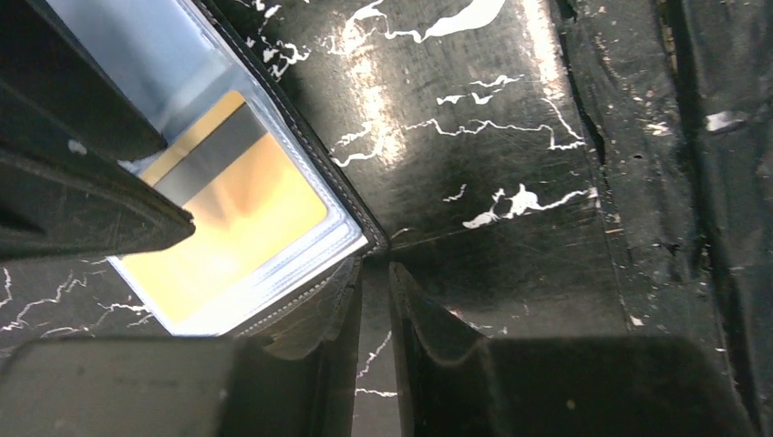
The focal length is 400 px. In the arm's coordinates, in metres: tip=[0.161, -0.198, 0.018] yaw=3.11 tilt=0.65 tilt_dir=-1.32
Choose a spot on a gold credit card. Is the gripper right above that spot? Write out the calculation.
Gold credit card: at (226, 173)
Where the gripper would land: (375, 264)
Offset right in the picture ~ -0.051 m
Offset up in the picture ~ 0.036 m
Picture right, in the arm's axes = (cos(yaw), sin(yaw)) = (cos(3.11), sin(3.11)) = (-1.000, 0.032)
Picture up, in the arm's axes = (-sin(yaw), cos(yaw)) = (-0.032, -1.000)
Move = offset right * picture right + offset up * picture up = -0.051 * (-1.000, 0.032) + 0.036 * (-0.032, -1.000) = (0.050, -0.038) m
Goal = tip + move = (0.161, -0.198) + (0.050, -0.038) = (0.211, -0.236) m
Distance to move = sqrt(0.050**2 + (-0.038)**2) = 0.063 m
Lined up (within 0.02 m)? 0.063 >= 0.02, so no
